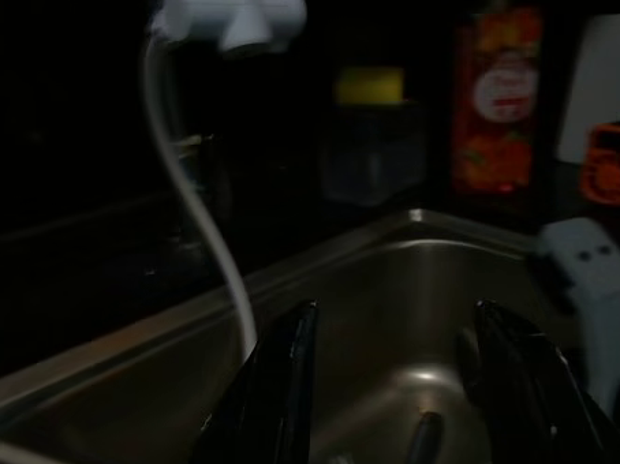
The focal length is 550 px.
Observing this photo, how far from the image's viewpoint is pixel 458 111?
0.630m

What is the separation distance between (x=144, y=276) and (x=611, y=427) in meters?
0.474

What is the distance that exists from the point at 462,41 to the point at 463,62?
0.022 meters

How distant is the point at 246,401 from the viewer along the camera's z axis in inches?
3.11

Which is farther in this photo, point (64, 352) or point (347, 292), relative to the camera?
point (347, 292)

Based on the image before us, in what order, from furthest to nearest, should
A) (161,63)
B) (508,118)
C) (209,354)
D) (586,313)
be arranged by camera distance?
(508,118) → (209,354) → (161,63) → (586,313)

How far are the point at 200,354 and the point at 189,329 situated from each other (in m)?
0.025

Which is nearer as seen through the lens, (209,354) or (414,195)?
(209,354)

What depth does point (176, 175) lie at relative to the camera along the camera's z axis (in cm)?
43.4

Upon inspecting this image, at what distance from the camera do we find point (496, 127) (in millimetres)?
612

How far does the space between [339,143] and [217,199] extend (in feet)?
0.656

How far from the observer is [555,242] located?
286 millimetres

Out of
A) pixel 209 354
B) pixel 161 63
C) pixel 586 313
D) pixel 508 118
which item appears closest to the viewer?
pixel 586 313

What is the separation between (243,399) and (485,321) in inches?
1.84

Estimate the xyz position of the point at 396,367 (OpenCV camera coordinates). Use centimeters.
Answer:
(10.4, 16.3, 64.4)

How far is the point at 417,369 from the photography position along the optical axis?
2.123 ft

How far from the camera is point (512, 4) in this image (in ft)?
1.997

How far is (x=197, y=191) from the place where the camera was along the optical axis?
1.568 feet

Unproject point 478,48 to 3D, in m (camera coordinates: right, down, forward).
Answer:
(0.184, -0.200, 0.588)

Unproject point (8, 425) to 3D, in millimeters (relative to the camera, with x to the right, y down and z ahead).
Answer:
(-204, 132, 380)

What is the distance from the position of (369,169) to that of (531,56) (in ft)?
0.729

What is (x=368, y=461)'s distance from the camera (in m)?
0.557

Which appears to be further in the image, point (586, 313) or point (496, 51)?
point (496, 51)
